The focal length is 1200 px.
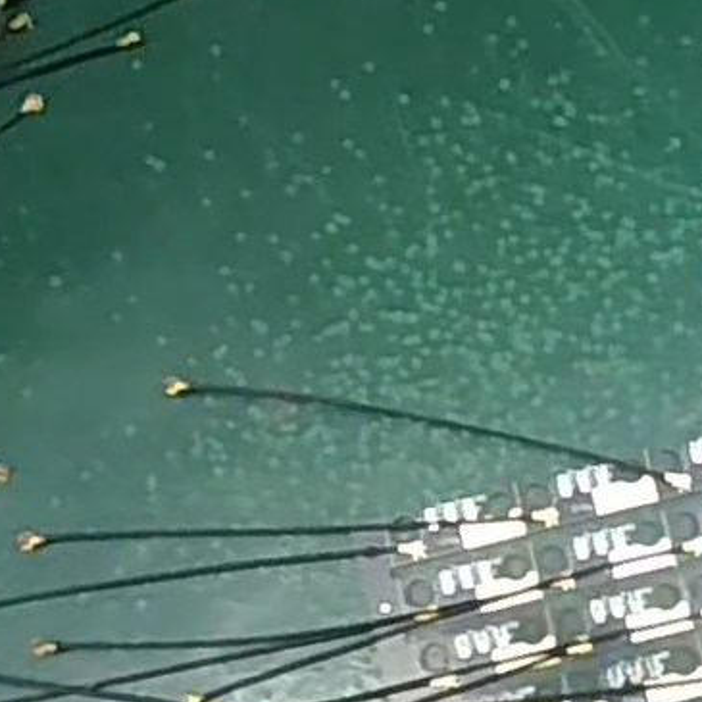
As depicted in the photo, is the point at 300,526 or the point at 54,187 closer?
the point at 300,526

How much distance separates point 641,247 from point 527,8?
0.043m

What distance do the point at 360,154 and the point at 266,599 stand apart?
7.0cm

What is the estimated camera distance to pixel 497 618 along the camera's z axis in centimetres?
17.0

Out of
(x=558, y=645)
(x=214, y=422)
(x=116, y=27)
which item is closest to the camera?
(x=558, y=645)

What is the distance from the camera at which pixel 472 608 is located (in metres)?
0.171

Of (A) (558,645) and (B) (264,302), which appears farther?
(B) (264,302)

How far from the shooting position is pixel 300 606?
176mm

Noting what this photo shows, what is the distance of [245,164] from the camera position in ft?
0.651

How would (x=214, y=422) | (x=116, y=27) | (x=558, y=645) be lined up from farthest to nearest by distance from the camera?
(x=116, y=27) > (x=214, y=422) > (x=558, y=645)

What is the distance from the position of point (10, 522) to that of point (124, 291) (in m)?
0.039

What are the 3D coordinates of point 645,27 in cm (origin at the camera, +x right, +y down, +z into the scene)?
(4.7, -5.0, 19.5)

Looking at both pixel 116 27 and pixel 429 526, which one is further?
pixel 116 27

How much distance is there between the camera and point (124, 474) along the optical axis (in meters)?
0.187

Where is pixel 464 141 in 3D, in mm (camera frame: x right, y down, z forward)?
(18, -32, 194)

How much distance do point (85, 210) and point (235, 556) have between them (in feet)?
0.196

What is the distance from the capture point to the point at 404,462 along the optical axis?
0.181 meters

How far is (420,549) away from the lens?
0.174m

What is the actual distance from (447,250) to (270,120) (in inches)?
1.39

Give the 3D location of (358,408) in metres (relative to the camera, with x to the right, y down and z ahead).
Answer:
(0.001, 0.009, 0.184)

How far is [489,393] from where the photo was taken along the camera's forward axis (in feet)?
0.595

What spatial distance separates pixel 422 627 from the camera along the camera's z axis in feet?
0.561

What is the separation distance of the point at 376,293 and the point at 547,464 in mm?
37
